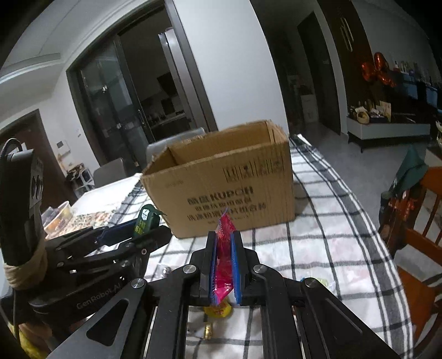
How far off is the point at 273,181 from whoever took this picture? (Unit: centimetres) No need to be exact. Roughly 23 cm
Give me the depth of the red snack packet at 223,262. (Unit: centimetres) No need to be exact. Roughly 11 cm
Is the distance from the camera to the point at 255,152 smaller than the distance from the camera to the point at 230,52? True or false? True
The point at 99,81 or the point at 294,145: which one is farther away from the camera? The point at 99,81
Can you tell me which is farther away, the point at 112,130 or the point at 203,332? The point at 112,130
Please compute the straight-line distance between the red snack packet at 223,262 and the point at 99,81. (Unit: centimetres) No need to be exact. Roughly 219 cm
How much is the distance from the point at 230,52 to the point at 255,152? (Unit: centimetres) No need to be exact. Roughly 129 cm
